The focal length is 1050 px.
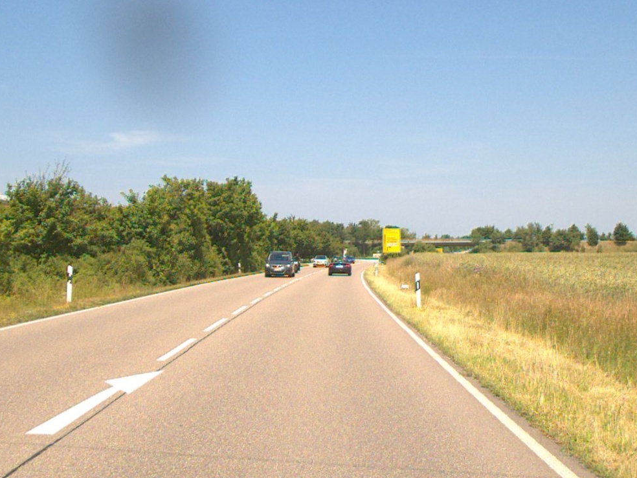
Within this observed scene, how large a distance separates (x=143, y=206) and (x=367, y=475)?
1827 inches

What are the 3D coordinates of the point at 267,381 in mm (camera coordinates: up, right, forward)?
(-1641, -611, 12581)

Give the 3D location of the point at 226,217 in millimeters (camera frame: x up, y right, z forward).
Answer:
(1531, -6988, 79236)

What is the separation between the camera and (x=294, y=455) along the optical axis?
8.04 meters

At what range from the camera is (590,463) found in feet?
25.6

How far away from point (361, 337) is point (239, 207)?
60.7 meters

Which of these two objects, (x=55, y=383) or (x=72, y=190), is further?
(x=72, y=190)

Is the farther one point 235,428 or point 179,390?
point 179,390

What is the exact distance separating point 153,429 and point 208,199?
69.8 metres

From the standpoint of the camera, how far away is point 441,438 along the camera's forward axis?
885cm

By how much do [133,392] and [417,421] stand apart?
3421 millimetres

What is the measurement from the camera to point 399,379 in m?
13.0

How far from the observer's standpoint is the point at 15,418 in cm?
960

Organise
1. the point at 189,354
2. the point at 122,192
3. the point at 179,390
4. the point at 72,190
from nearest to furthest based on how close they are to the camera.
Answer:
the point at 179,390 → the point at 189,354 → the point at 72,190 → the point at 122,192

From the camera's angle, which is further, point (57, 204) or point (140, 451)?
point (57, 204)

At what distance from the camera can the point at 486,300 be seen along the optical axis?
3165cm

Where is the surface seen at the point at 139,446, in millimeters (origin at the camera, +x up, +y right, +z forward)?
(-1559, -1410, 8259)

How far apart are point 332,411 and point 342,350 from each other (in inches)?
266

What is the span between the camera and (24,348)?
55.0 feet

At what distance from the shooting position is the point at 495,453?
820 centimetres

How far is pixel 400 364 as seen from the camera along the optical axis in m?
14.7

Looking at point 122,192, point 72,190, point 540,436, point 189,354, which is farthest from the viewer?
point 122,192

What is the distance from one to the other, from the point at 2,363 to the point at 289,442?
23.3 feet
